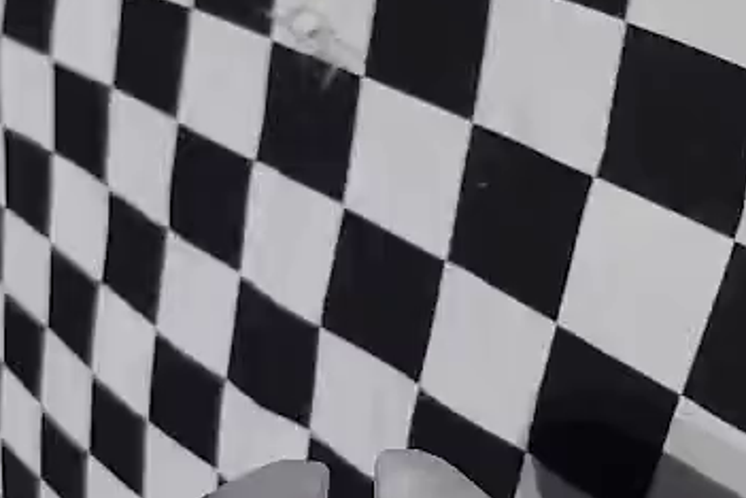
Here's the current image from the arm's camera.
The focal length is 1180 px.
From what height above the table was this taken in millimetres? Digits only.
121

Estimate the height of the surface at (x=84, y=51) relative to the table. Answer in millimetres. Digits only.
0

